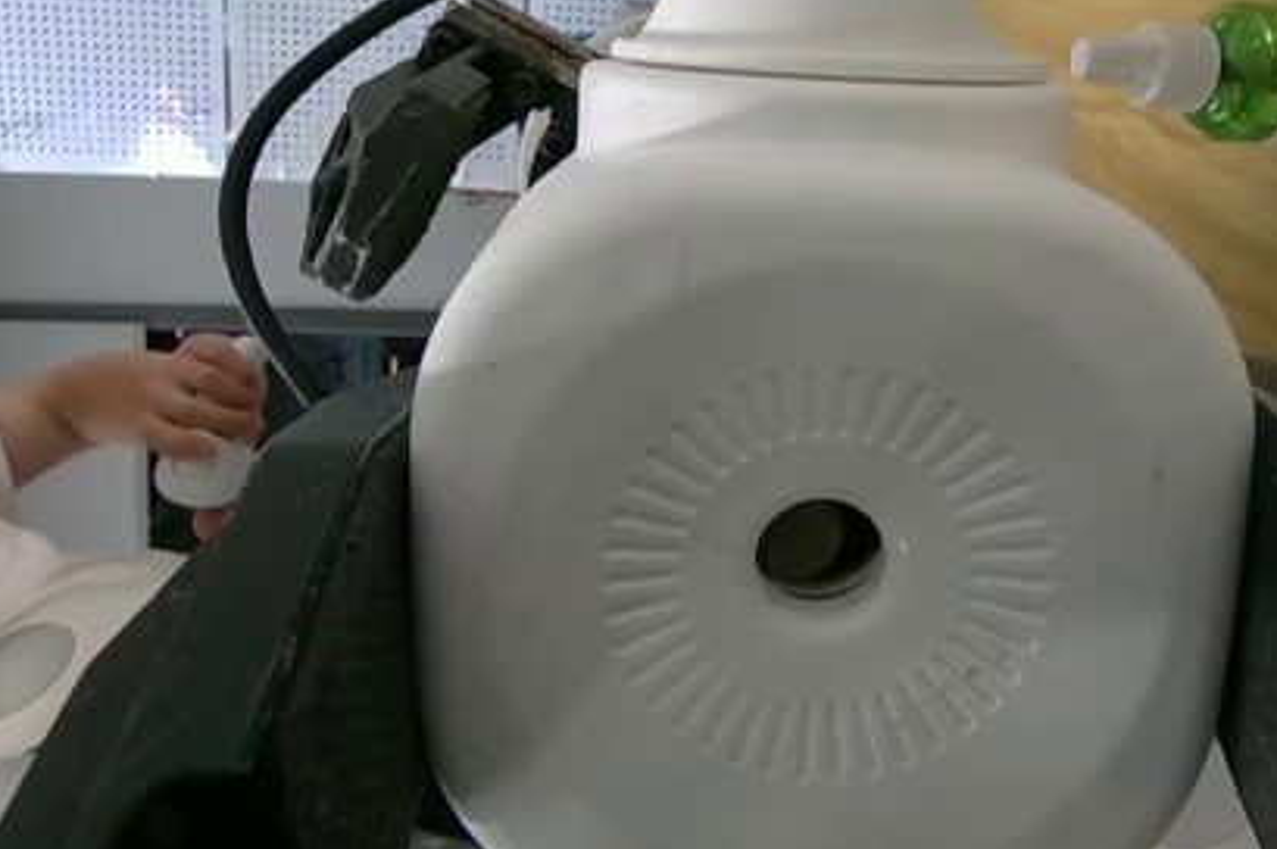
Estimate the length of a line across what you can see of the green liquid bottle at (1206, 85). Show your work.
True size ≈ 3.6 cm
Opposite edges: (1206, 17), (1206, 132)
Apparent size = 132 - 17 = 115 px
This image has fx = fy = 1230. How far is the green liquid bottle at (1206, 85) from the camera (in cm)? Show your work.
Depth = focal length × true size / apparent size = 1230 × 3.6 / 115 = 38.5 cm
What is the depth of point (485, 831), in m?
0.084
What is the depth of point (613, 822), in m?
0.083
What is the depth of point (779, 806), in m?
0.083
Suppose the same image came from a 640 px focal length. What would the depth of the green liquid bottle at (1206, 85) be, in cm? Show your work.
Depth = focal length × true size / apparent size = 640 × 3.6 / 115 = 20.0 cm
